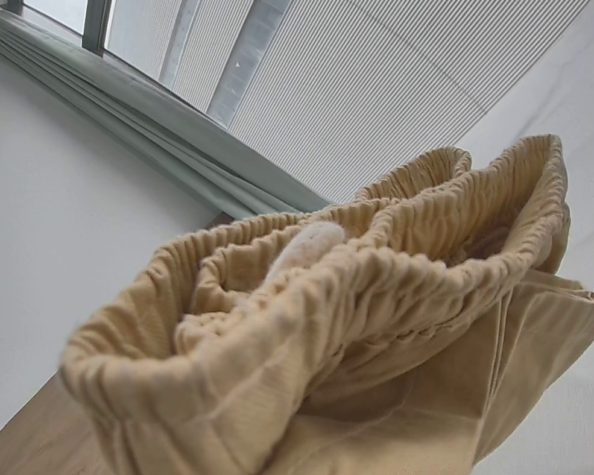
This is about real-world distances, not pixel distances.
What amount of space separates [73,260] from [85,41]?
3.941ft

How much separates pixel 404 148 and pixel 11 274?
141.5 centimetres

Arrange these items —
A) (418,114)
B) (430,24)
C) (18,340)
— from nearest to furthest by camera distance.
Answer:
(18,340) → (430,24) → (418,114)

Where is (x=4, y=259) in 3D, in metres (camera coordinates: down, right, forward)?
(0.058, -0.992, 0.773)

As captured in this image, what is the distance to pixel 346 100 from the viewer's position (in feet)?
3.472

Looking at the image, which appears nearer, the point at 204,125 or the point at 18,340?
the point at 18,340

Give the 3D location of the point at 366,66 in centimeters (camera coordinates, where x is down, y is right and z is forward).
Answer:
(-55.5, 24.5, 97.6)

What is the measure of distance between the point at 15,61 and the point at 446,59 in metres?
2.097

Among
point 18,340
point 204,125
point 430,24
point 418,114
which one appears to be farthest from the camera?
point 204,125

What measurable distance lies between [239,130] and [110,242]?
69.0 cm

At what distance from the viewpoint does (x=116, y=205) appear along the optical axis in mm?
1139

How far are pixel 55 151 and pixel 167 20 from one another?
765mm

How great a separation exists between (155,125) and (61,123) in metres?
0.555

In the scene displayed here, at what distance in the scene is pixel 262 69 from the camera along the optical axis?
1101 mm

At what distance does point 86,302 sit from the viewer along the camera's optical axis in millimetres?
869

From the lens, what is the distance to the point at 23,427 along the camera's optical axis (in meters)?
0.544

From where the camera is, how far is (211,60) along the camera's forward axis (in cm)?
114.6

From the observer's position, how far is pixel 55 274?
0.857m

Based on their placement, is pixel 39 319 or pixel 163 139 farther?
pixel 163 139

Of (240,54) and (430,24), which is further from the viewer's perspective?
(240,54)

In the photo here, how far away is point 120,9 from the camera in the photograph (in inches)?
44.53

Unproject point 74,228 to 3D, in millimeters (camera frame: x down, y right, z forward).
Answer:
(-49, -829, 986)

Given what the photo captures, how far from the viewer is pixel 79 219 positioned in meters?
1.016
